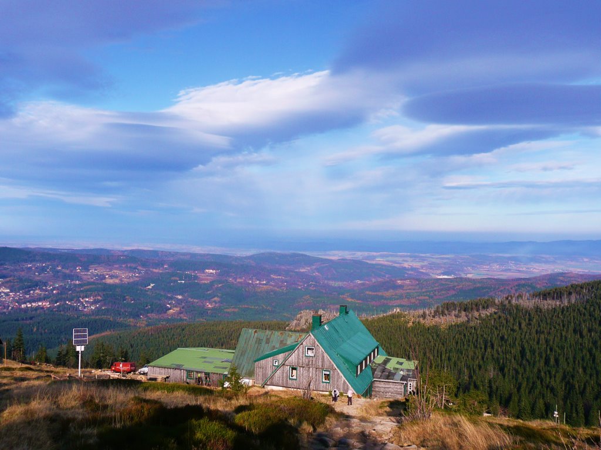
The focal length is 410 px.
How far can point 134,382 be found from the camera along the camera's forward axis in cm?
2456

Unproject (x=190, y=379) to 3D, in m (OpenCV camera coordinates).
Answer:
(-14.61, 20.53, 53.81)

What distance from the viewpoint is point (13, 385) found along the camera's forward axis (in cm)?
2305

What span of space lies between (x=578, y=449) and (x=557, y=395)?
7369 centimetres

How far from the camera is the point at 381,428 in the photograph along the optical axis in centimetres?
1644

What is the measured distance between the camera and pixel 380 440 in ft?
45.4

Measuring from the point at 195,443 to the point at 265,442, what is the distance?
200 centimetres

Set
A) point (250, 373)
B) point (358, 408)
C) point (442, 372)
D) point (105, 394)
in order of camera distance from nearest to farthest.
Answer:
point (105, 394), point (358, 408), point (442, 372), point (250, 373)

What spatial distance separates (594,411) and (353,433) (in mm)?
67641

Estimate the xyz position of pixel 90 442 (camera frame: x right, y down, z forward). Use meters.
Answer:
(-4.74, 4.92, 9.16)

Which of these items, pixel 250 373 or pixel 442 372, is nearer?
pixel 442 372

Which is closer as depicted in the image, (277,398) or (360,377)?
(277,398)

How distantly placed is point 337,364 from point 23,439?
119 feet

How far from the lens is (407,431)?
1381cm

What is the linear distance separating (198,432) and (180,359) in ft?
172

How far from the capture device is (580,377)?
2970 inches

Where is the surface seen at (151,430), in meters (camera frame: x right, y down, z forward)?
(-3.69, 5.11, 10.06)

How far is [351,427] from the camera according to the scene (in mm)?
16203

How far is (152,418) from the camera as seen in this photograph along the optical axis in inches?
456

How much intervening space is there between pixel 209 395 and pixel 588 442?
15.9 meters

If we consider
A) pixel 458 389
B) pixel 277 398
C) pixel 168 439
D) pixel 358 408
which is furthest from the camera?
pixel 458 389

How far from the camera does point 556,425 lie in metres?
20.8

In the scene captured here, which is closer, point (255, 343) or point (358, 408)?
point (358, 408)
